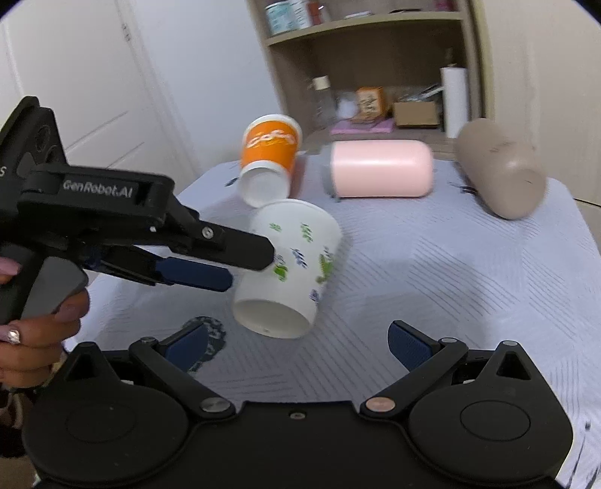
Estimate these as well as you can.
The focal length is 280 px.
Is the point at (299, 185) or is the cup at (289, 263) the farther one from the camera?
I think the point at (299, 185).

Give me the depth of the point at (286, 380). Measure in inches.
Maybe 6.7 in.

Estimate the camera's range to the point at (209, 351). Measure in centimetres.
Approximately 20.1 cm.

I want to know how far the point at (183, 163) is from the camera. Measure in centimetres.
Somewhere near 139.2 cm.

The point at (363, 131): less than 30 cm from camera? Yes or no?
no

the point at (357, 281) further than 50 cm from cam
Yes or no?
no

